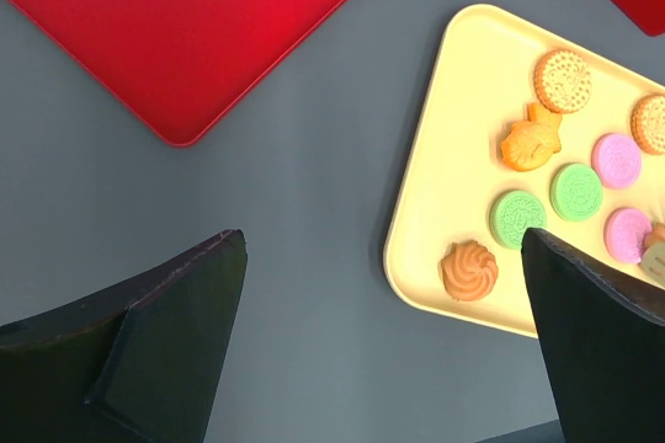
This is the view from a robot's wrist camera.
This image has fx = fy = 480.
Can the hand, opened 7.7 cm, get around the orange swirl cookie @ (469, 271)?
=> yes
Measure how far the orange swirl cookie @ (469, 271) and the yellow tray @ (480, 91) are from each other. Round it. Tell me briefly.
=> ~13 cm
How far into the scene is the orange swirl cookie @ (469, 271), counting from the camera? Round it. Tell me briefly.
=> 33 cm, roughly.
